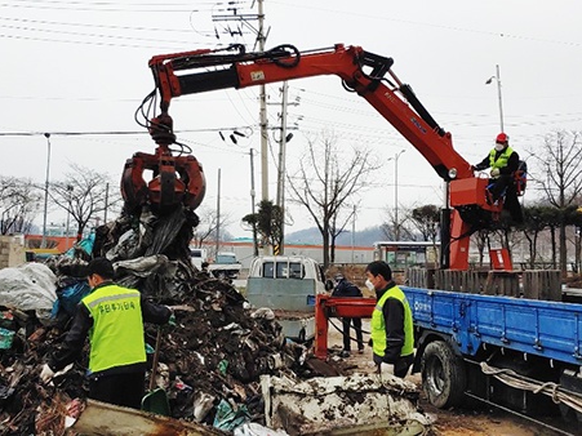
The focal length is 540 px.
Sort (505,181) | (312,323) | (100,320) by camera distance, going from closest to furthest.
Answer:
(100,320)
(505,181)
(312,323)

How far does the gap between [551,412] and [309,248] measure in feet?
171

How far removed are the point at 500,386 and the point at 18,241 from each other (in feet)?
50.6

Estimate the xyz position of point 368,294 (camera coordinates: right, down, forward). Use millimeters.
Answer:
(3237, 3229, 23058)

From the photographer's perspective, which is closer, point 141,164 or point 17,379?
point 17,379

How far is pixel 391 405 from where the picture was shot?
4.54m

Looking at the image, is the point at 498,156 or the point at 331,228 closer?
the point at 498,156

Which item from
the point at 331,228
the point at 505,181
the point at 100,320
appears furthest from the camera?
the point at 331,228

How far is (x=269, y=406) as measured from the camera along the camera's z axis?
4.43 m

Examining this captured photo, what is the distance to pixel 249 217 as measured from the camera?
80.7 feet

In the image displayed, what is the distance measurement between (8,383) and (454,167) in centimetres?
663

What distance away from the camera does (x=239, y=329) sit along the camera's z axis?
6.97 m

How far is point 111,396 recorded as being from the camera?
421cm

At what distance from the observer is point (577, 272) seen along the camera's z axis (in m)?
22.9

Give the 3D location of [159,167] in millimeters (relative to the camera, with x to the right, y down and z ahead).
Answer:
(-1653, -640, 6723)

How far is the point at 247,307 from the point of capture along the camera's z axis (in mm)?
7913

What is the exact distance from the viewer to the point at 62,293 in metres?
6.10

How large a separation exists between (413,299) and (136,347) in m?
4.86

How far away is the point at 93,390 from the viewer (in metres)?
4.21

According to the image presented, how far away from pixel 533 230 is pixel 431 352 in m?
17.8

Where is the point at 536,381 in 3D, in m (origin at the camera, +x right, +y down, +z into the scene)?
(2.43, 1.62, 5.54)

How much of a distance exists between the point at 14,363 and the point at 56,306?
2.39 ft

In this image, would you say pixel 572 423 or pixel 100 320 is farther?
pixel 572 423
